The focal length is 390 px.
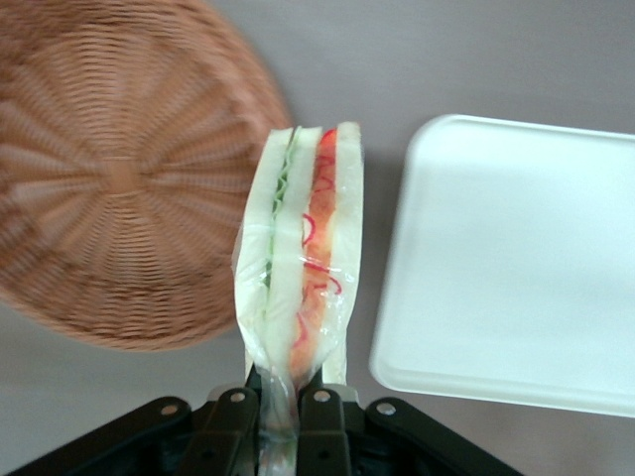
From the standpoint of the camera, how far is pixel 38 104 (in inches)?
11.85

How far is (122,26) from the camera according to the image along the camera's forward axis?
0.276m

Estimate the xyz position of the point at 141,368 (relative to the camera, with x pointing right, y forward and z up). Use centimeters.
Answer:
(-19.1, 40.9, -13.4)

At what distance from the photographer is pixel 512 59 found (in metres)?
0.286

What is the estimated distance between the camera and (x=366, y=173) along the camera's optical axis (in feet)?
1.056

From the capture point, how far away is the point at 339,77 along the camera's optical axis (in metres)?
0.297

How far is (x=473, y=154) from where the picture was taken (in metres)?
0.311

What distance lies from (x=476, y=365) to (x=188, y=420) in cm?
34.4

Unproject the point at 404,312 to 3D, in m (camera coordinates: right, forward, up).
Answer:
(0.080, 0.366, -0.066)

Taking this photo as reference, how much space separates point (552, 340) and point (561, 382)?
0.053 m

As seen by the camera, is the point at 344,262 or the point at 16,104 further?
the point at 16,104

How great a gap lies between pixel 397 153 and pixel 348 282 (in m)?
0.209

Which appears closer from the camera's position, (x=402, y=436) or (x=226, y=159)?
(x=402, y=436)

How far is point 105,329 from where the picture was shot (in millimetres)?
336

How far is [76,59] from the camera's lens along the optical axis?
0.943 feet

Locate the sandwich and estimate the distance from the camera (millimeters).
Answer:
(301, 258), 133 millimeters

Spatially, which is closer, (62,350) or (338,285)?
(338,285)

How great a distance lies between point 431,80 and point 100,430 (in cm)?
29.7
